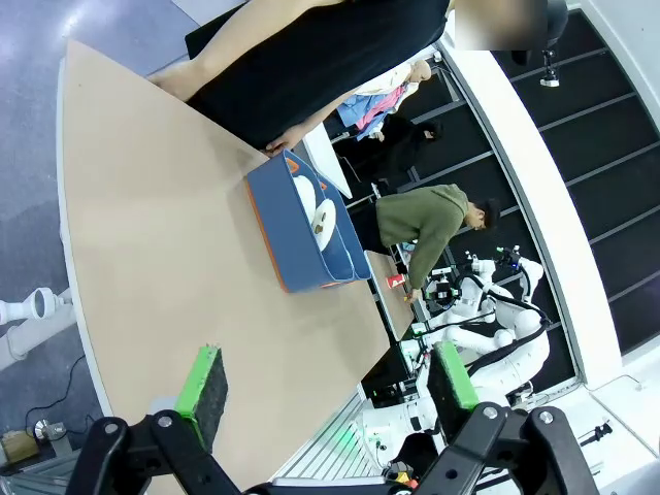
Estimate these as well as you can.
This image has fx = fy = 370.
Between pixel (391,351) and pixel (94,102), the one lying at greater depth is pixel (391,351).
Between pixel (196,206) and pixel (632,307), the one lying at greater depth is pixel (632,307).
Between pixel (238,190) and pixel (503,156), the one lying at greater depth is pixel (503,156).
The z-distance from the camera to pixel (545,383) is 4.11 metres.
